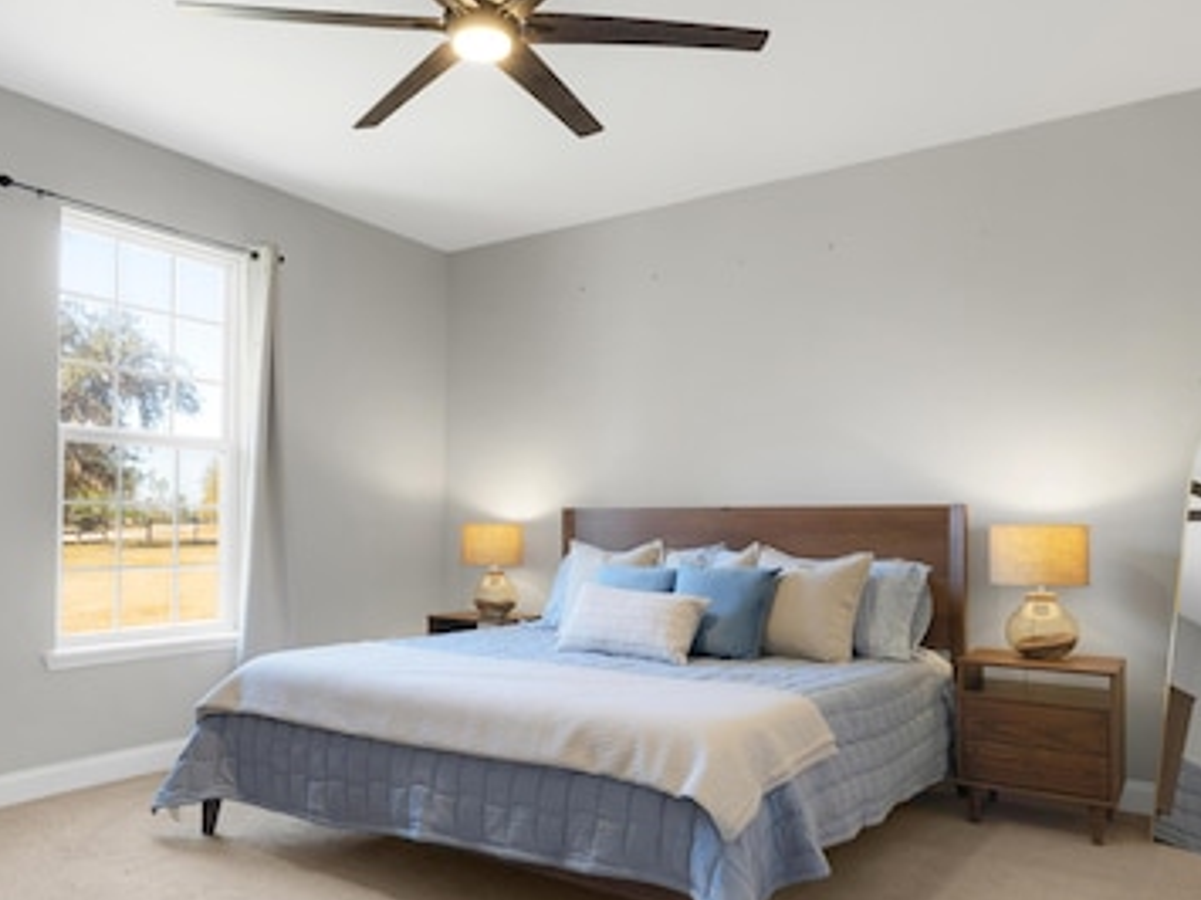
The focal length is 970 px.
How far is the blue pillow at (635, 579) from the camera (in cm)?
402.0
